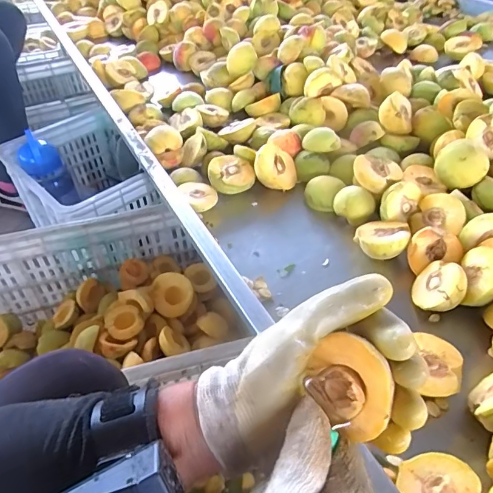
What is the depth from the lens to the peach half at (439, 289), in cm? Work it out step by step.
Edge pixels: (412, 286), (467, 286)
Real size across the view ≈ 6.1 cm
Size in pixels = 467 − 412 = 55 px
Focal length ≈ 430 px
Distance from the camera = focal length × real size ÷ size in pixels = 430 × 6.1 ÷ 55 = 47.7 cm
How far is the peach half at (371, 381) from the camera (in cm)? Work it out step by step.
Edge pixels: (325, 336), (385, 430)
Real size across the view ≈ 6.8 cm
Size in pixels = √((385 − 325)² + (430 − 336)²) = 112 px
Distance from the camera = focal length × real size ÷ size in pixels = 430 × 6.8 ÷ 112 = 26.1 cm
